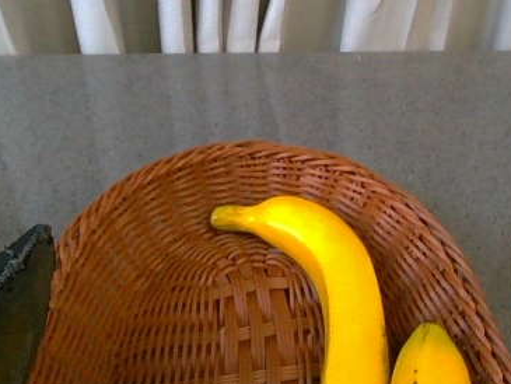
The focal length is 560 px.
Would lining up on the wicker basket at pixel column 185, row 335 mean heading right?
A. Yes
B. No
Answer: B
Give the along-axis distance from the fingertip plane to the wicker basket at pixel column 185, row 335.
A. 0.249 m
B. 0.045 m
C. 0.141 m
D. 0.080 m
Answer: C
